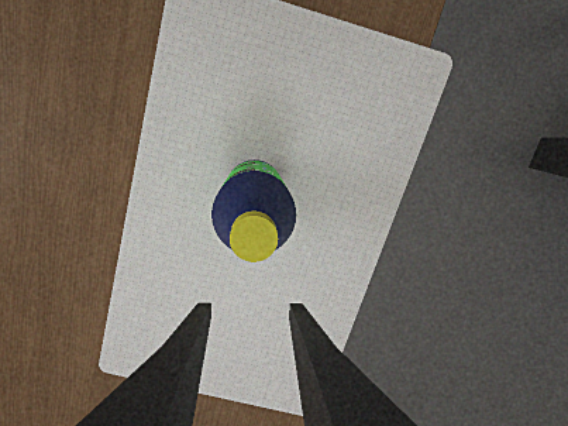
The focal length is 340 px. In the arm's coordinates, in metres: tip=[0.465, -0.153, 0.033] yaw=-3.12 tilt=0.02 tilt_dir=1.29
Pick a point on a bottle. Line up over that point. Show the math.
Bottle: at (254, 196)
Going straight down, the gripper lands at: (252, 244)
Gap right in the picture ≈ 0.002 m
Gap up in the picture ≈ 0.024 m
Picture right, in the arm's axes = (cos(yaw), sin(yaw)) = (cos(-3.12), sin(-3.12)) = (-1.000, -0.022)
Picture up, in the arm's axes = (-sin(yaw), cos(yaw)) = (0.022, -1.000)
Move = gap right * picture right + gap up * picture up = 0.002 * (-1.000, -0.022) + 0.024 * (0.022, -1.000) = (-0.001, -0.024) m
New position = tip + move = (0.465, -0.153) + (-0.001, -0.024) = (0.464, -0.177) m
Distance to move = sqrt((-0.001)^2 + (-0.024)^2) = 0.024 m
Lined up before moving (within 0.02 m)? 0.024 >= 0.02, so no
